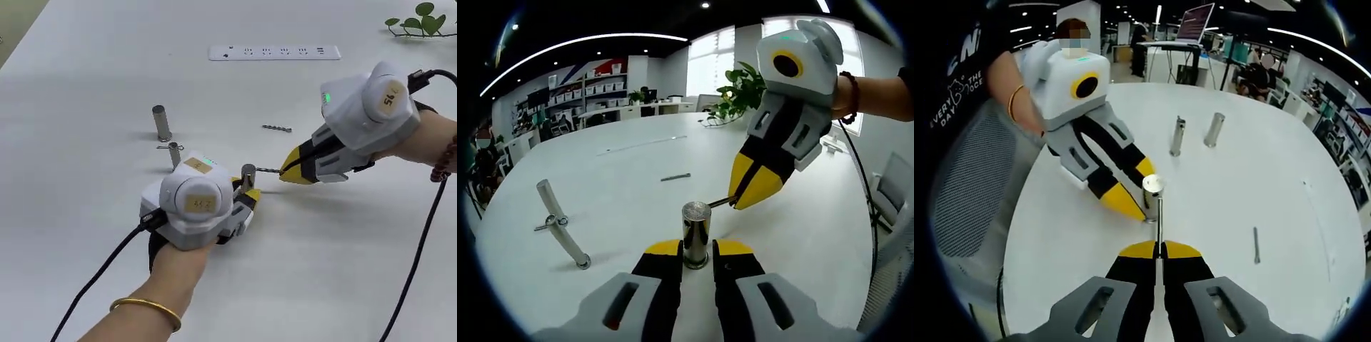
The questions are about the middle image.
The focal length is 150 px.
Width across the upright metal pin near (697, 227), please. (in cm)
1.8 centimetres.
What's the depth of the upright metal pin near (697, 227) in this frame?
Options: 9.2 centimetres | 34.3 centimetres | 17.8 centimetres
9.2 centimetres
